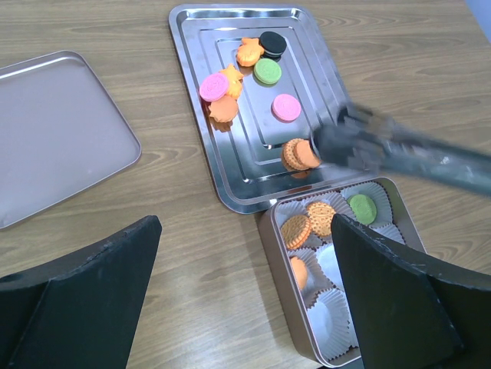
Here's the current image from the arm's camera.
Input: If the photo were read like a map with north at the top, which of the orange flower cookie at (249, 53) or the round orange cookie at (321, 213) would be further south?
Output: the round orange cookie
Input: Is the round orange cookie at (321, 213) inside a full-height crop that spans from the image's right edge to the gripper?
Output: yes
Input: If the robot turned its wrist camera as little as possible so that the round orange cookie at (321, 213) ended up dead centre, would it turn right or left?
Output: right
